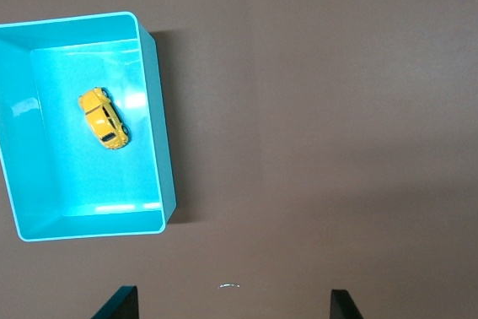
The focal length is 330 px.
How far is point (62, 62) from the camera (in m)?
0.56
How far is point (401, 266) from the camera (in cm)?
61.3
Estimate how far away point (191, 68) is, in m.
0.55
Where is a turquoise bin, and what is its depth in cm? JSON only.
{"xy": [73, 188], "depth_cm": 60.3}
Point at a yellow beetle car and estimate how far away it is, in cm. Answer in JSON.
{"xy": [104, 121], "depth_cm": 54.1}
